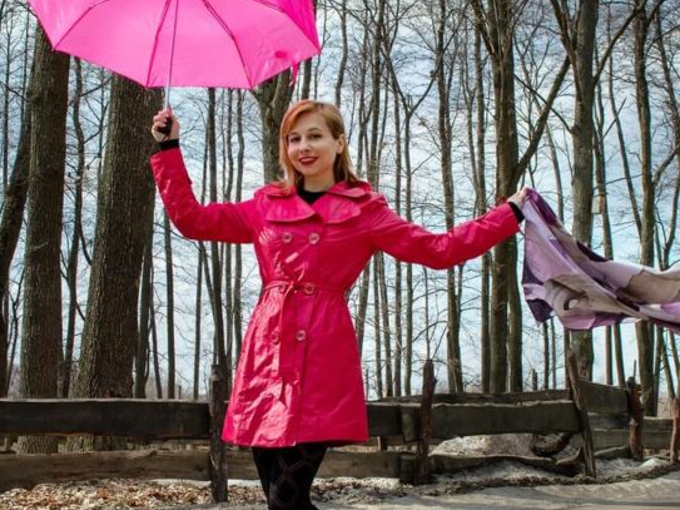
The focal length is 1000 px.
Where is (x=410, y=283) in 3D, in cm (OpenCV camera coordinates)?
(209, 87, 2982)

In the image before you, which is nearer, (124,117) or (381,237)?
(381,237)

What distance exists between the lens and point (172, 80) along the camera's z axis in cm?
430

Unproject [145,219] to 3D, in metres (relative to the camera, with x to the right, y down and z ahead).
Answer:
(-2.24, -0.40, 11.50)

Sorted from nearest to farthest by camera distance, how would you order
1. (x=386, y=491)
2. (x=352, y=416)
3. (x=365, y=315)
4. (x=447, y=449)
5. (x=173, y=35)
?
(x=352, y=416) → (x=173, y=35) → (x=386, y=491) → (x=447, y=449) → (x=365, y=315)

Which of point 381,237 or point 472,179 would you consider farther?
point 472,179

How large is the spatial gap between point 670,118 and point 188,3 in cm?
2979

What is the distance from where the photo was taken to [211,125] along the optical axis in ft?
98.6

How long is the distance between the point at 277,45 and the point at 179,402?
635 centimetres

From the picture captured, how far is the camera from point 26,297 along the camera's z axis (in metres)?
12.5

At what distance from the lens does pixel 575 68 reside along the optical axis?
721 inches

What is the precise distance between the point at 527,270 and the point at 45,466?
6.40 meters

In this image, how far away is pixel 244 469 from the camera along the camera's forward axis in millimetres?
10745

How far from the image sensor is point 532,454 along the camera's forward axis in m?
14.1

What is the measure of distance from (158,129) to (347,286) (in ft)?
3.05

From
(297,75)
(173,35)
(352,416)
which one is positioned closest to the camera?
(352,416)

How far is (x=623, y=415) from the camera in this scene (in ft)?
52.7

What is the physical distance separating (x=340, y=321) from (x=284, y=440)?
0.50m

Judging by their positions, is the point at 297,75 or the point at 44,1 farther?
the point at 297,75

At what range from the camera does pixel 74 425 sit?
9.36m

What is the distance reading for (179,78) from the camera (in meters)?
4.44

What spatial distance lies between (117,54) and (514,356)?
18759 mm

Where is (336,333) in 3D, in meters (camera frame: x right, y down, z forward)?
(-0.01, 0.28, 3.57)
